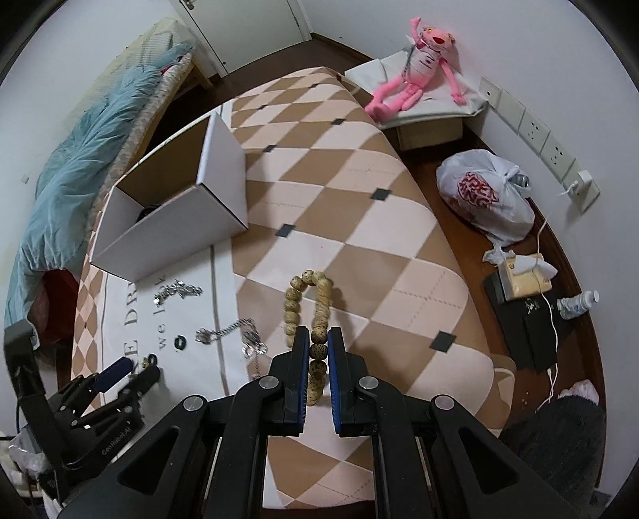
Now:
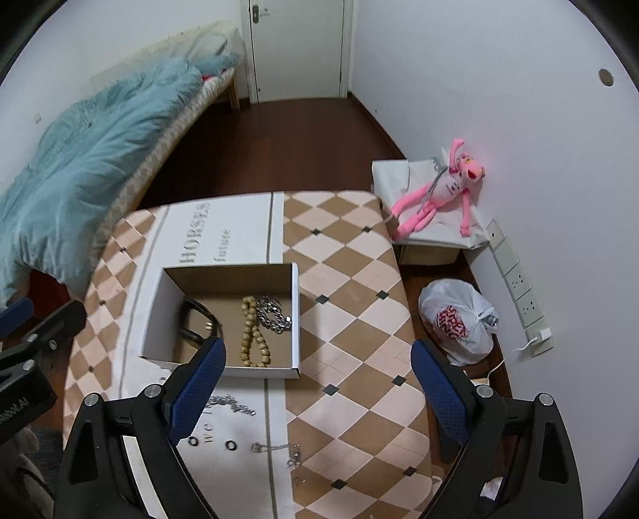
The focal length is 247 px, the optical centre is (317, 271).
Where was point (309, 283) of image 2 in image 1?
[255, 142]
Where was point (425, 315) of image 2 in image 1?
[446, 193]
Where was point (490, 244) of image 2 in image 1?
[490, 104]
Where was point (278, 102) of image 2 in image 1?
[247, 66]
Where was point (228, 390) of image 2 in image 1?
[178, 275]
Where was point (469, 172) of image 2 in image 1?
[435, 38]
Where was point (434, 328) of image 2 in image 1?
[459, 203]
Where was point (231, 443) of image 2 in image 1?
[180, 340]
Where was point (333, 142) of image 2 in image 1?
hidden
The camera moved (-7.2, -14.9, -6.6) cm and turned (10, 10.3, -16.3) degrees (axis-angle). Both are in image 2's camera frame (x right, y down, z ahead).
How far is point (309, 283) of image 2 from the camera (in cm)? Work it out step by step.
In image 1: (255, 142)
Lens distortion: too large to triangulate
Estimated depth ≈ 34.3 cm
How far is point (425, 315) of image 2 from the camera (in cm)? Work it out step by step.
In image 1: (446, 193)
Lens distortion: too large to triangulate
Estimated depth ≈ 70.0 cm
